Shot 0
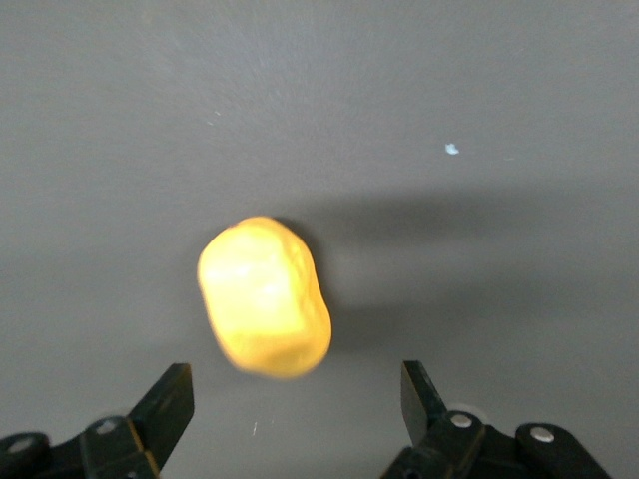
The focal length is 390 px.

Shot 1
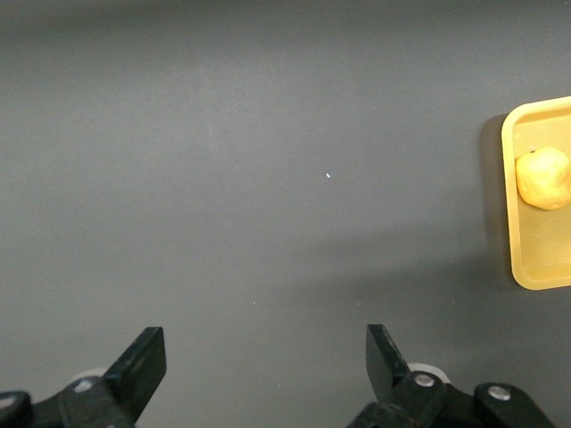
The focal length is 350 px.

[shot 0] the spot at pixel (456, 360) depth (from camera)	0.243 m
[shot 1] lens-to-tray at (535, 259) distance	0.503 m
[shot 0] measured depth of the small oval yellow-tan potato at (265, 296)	0.188 m
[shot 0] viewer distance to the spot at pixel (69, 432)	0.258 m
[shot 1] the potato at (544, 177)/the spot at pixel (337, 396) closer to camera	the potato at (544, 177)
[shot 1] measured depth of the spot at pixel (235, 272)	0.523 m
